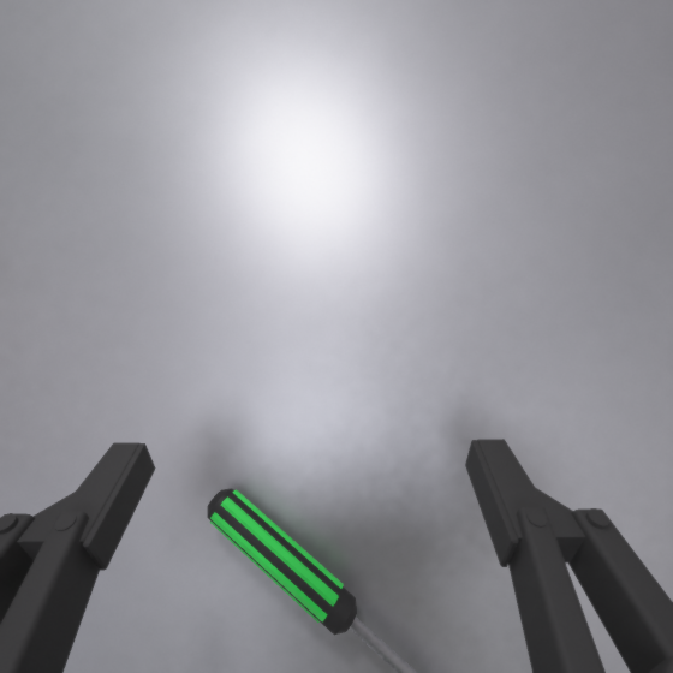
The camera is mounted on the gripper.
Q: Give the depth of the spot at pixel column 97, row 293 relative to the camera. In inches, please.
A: 7.9
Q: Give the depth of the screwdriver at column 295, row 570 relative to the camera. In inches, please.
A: 5.9
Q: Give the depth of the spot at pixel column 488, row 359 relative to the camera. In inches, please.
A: 6.7
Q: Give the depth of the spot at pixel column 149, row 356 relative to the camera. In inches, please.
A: 7.5
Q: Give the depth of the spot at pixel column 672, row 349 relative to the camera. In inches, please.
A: 6.4
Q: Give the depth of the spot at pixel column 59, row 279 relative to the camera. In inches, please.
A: 8.1
